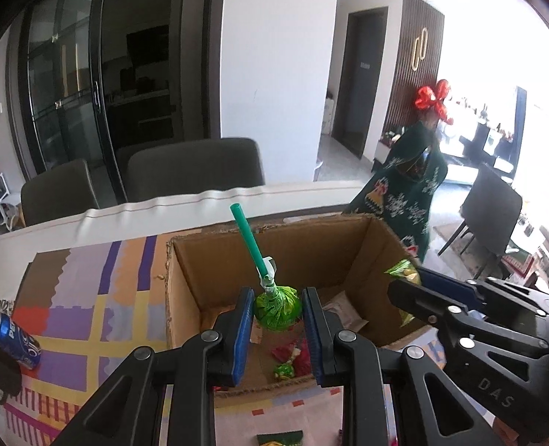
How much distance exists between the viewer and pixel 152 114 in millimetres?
2551

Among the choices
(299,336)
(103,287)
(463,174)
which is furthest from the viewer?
(463,174)

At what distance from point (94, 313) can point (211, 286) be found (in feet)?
0.778

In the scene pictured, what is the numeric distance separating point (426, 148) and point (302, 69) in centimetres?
105.2

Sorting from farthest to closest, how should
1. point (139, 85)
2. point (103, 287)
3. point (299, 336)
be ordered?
point (139, 85) → point (103, 287) → point (299, 336)

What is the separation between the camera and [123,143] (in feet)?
8.652

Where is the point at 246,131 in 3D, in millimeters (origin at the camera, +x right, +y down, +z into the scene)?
(-158, -523, 1224)

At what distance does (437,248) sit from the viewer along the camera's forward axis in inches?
59.07

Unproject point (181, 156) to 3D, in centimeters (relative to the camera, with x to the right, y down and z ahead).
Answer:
(-24.2, -17.5, 54.0)

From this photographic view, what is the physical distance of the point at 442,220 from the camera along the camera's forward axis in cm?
180.5

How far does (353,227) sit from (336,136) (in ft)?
11.567

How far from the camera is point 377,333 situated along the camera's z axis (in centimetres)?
25.9

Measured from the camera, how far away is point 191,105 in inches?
47.93

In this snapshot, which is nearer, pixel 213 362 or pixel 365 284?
pixel 213 362

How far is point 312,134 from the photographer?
1328mm

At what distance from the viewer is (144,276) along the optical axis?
0.344m

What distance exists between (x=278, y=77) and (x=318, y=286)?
114.6 centimetres

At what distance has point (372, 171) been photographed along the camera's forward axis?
246.0 centimetres

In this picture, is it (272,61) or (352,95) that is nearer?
(272,61)

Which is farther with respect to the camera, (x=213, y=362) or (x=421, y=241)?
(x=421, y=241)

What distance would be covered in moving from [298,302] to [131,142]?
3.526 metres

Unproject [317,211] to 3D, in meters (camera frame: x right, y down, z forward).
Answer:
(0.101, -0.027, 0.525)

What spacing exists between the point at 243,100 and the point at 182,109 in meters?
0.447
